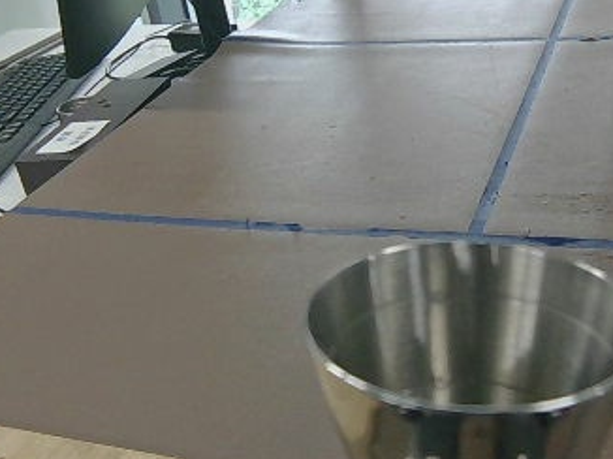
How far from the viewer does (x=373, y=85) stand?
0.878 metres

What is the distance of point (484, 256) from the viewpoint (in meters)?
0.272

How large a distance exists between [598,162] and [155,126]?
43.7cm

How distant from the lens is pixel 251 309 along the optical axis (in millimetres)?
576

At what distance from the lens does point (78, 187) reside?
78.4 cm

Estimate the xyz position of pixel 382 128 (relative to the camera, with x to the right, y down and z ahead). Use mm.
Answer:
(68, -91, 783)

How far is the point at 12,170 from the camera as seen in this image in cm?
107.8

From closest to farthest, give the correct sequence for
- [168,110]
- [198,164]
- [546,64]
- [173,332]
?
[173,332] < [198,164] < [546,64] < [168,110]

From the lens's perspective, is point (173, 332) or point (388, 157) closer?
point (173, 332)

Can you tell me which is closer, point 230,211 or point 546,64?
point 230,211

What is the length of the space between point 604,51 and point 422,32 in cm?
22.8

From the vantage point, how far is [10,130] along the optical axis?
116.2 centimetres

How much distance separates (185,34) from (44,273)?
2.355 ft

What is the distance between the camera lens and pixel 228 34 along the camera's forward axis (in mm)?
1190

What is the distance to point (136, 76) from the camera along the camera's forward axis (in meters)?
1.185

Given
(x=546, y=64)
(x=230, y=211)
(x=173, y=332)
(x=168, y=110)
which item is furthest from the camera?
(x=168, y=110)

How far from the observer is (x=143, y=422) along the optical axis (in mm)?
502

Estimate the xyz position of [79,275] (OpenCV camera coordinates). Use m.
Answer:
(-0.161, 0.032, 0.653)

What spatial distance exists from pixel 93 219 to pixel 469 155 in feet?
1.013

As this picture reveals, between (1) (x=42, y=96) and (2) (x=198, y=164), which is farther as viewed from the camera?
(1) (x=42, y=96)

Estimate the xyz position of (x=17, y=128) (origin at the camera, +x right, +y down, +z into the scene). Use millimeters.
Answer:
(-370, -131, 1164)

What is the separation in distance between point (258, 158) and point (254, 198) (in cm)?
7.2

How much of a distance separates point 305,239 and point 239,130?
0.226 m
